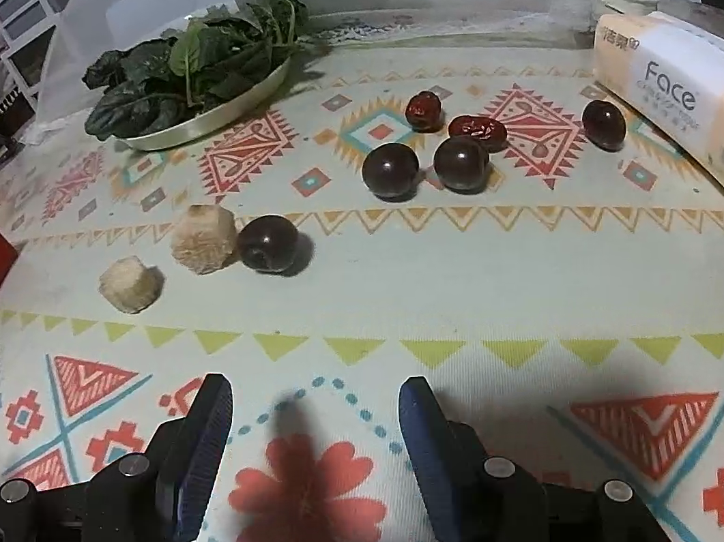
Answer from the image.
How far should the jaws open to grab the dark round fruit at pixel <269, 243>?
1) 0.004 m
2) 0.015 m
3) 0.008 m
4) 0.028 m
4
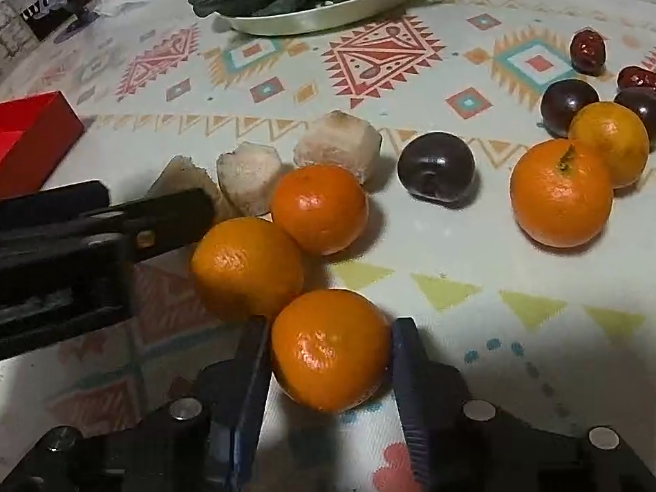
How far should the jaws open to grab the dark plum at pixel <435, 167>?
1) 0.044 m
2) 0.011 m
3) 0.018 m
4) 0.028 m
4
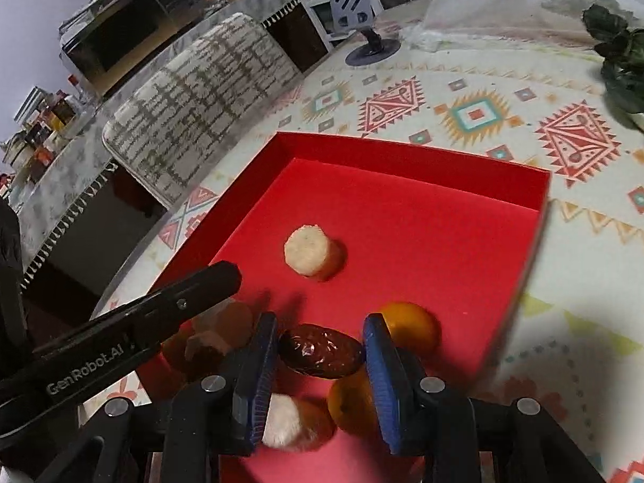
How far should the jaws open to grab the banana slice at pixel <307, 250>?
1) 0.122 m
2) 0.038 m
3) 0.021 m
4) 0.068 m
2
